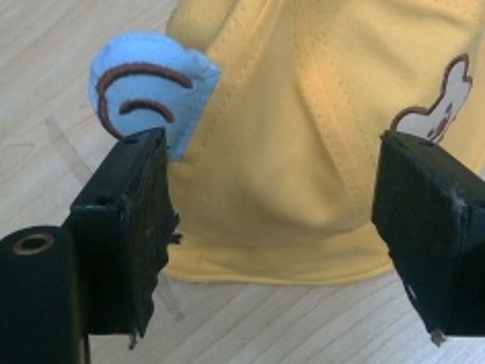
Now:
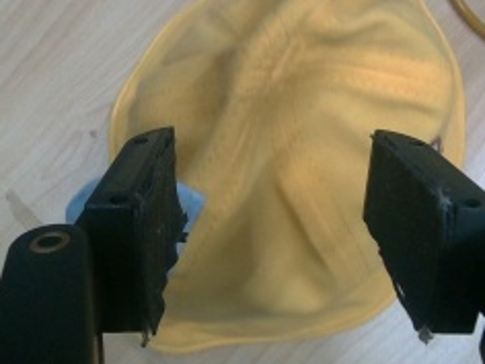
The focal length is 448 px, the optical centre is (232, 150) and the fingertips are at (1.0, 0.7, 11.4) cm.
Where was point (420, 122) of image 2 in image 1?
[447, 33]
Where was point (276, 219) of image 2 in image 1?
[291, 114]
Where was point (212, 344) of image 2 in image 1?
[221, 278]
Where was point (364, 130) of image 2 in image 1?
[389, 37]
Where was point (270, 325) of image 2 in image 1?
[280, 261]
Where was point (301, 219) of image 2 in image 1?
[315, 118]
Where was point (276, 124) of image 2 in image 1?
[300, 17]
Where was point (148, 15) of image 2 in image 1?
out of view
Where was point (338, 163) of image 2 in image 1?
[359, 69]
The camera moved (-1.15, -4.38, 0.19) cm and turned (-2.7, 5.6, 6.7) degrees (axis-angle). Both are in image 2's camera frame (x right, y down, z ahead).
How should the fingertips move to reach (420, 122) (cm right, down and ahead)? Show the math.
Same point in image 1: (447, 33)
Lens distortion: small
Corrected for the turn = (447, 33) rotated by (2.7, -5.6, -6.7) degrees = (382, -6)
Shift in y = -6 − 122 = -128 px
Pixels from centre = -6 − 150 = -156 px
Depth = (focal length × move down − pixels from centre × move ahead) ÷ shift = (448 × (-4.38) − (-156) × 0.19) ÷ (-128) = (-1962.24 − (-29.64)) ÷ (-128) = -1932.6 ÷ (-128) = 15.1 cm
Right of the camera = (x − centre x) × depth ÷ focal length = (420 − 232) × 15.1 ÷ 448 = 6.3 cm
Down from the camera = (y − centre y) × depth ÷ focal length = (122 − 150) × 15.1 ÷ 448 = -0.9 cm
From the fingertips = (right, down, depth) − fingertips = (6.3, -0.9, 15.1) − (1.0, 0.7, 11.4) = (5.3, -1.6, 3.7) cm
Is that point where the fingertips would close? no
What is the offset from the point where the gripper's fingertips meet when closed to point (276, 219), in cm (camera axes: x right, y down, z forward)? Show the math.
Same point in image 1: (291, 114)
Lens distortion: small
Corrected for the turn = (291, 114) rotated by (2.7, -5.6, -6.7) degrees = (241, 89)
Shift in y = 89 − 219 = -130 px
Pixels from centre = 89 − 150 = -61 px
Depth = (focal length × move down − pixels from centre × move ahead) ÷ shift = (448 × (-4.38) − (-61) × 0.19) ÷ (-130) = (-1962.24 − (-11.59)) ÷ (-130) = -1950.65 ÷ (-130) = 15.0 cm
Right of the camera = (x − centre x) × depth ÷ focal length = (276 − 232) × 15.0 ÷ 448 = 1.5 cm
Down from the camera = (y − centre y) × depth ÷ focal length = (219 − 150) × 15.0 ÷ 448 = 2.3 cm
From the fingertips = (right, down, depth) − fingertips = (1.5, 2.3, 15.0) − (1.0, 0.7, 11.4) = (0.5, 1.6, 3.6) cm
Is that point where the fingertips would close? no
